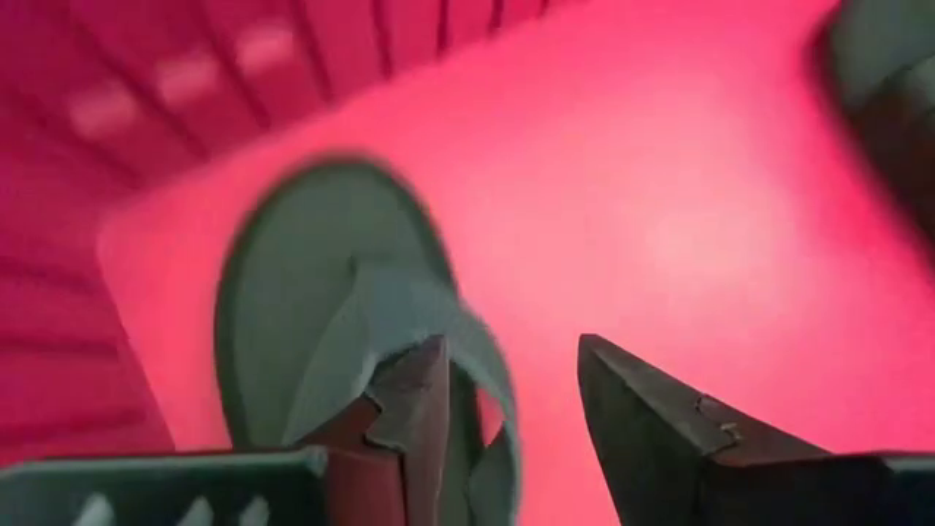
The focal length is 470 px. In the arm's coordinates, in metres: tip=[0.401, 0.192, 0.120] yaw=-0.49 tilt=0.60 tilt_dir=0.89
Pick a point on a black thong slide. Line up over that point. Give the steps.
Black thong slide: pixel (351, 351)
Where the gripper would land: (477, 362)
Offset right in the image ≈ -0.045 m
Offset up in the image ≈ 0.004 m
Image right, in the arm's axes = (cos(yaw), sin(yaw)) = (cos(-0.49), sin(-0.49)) = (0.882, -0.471)
Image up, in the arm's axes = (-sin(yaw), cos(yaw)) = (0.471, 0.882)
Move = offset right * image right + offset up * image up = -0.045 * (0.882, -0.471) + 0.004 * (0.471, 0.882) = (-0.038, 0.025) m
Target = tip + move = (0.401, 0.192) + (-0.038, 0.025) = (0.363, 0.217) m
Distance to move = sqrt((-0.038)^2 + 0.025^2) = 0.045 m
Already lined up (within 0.02 m)? 0.045 >= 0.02, so no
